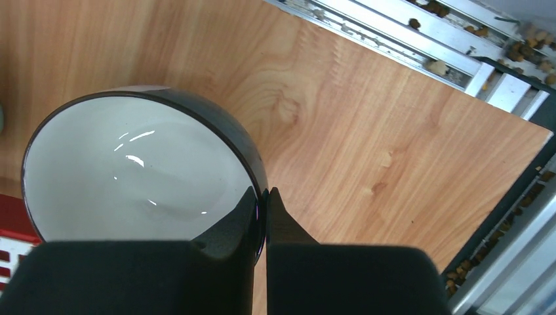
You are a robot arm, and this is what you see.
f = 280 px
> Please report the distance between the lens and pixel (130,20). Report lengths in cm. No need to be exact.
about 16 cm
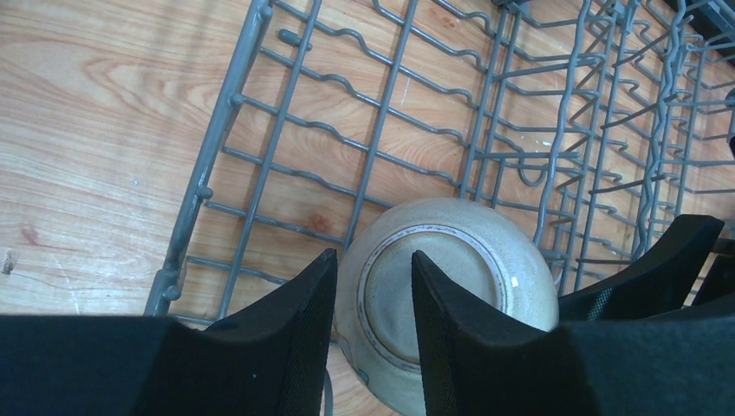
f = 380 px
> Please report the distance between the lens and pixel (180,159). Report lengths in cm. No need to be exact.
about 19 cm
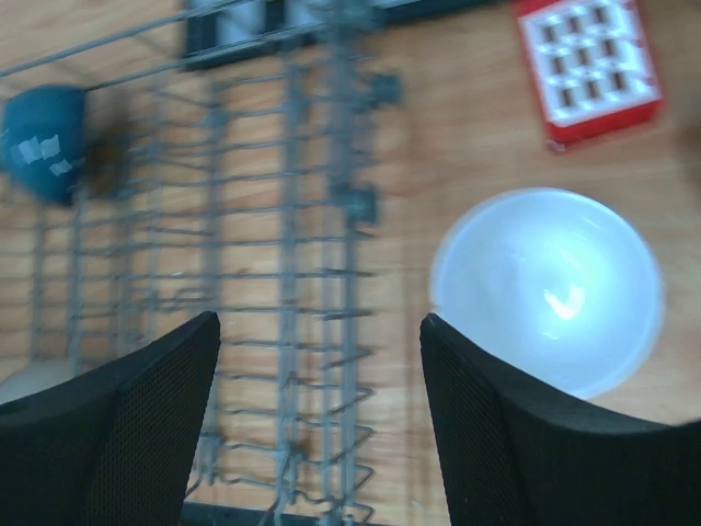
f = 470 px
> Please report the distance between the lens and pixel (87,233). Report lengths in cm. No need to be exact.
about 50 cm
